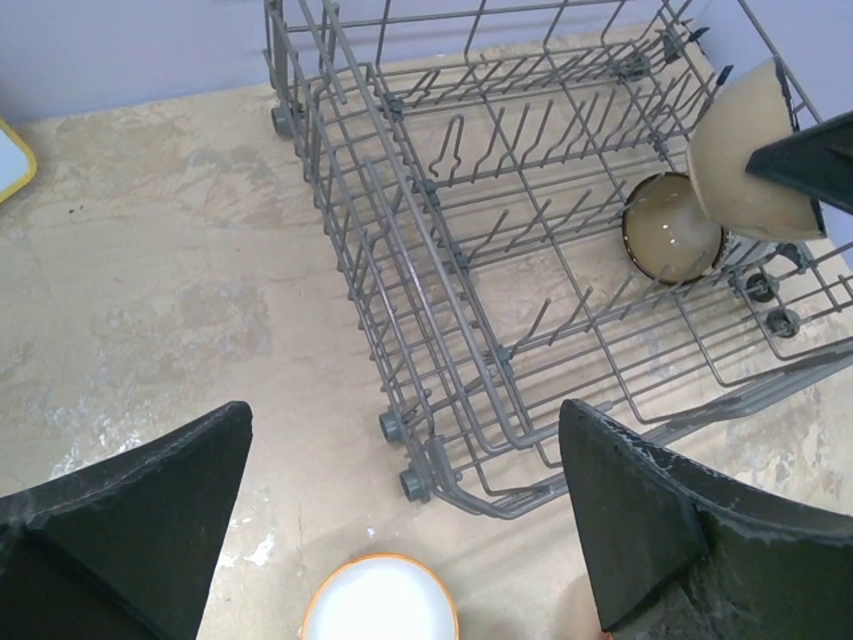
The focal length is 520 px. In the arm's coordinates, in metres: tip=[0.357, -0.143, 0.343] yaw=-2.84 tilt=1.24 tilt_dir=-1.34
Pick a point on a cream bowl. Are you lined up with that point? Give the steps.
Cream bowl: at (380, 607)
Going straight down, the gripper lands at: (341, 500)
Gap right in the picture ≈ 0.035 m
Gap up in the picture ≈ -0.081 m
Picture right, in the arm's axes = (cos(yaw), sin(yaw)) = (cos(-2.84), sin(-2.84)) = (-0.955, -0.297)
Picture up, in the arm's axes = (-sin(yaw), cos(yaw)) = (0.297, -0.955)
Move = gap right × picture right + gap up × picture up = 0.035 × (-0.955, -0.297) + (-0.081) × (0.297, -0.955) = (-0.057, 0.067) m
Goal = tip + move = (0.357, -0.143) + (-0.057, 0.067) = (0.300, -0.076) m
Length of the move = √((-0.057)² + 0.067²) = 0.088 m
Lined up (within 0.02 m)? 0.088 ≥ 0.02, so no
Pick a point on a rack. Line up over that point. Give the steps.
Rack: at (404, 415)
Going straight down, the gripper lands at: (341, 500)
Gap right in the picture ≈ 0.047 m
Gap up in the picture ≈ 0.068 m
Picture right, in the arm's axes = (cos(yaw), sin(yaw)) = (cos(-2.84), sin(-2.84)) = (-0.955, -0.297)
Picture up, in the arm's axes = (-sin(yaw), cos(yaw)) = (0.297, -0.955)
Move = gap right × picture right + gap up × picture up = 0.047 × (-0.955, -0.297) + 0.068 × (0.297, -0.955) = (-0.025, -0.079) m
Goal = tip + move = (0.357, -0.143) + (-0.025, -0.079) = (0.332, -0.222) m
Length of the move = √((-0.025)² + (-0.079)²) = 0.083 m
Lined up before moving (within 0.02 m)? 0.083 ≥ 0.02, so no
